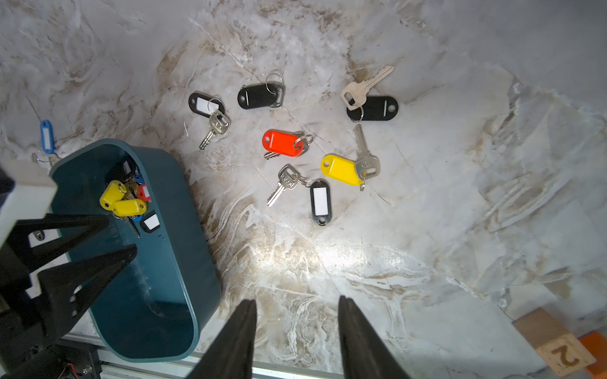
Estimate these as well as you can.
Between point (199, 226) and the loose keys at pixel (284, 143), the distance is six inches.
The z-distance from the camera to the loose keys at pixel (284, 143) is nine inches.
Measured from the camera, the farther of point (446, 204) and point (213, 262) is point (213, 262).
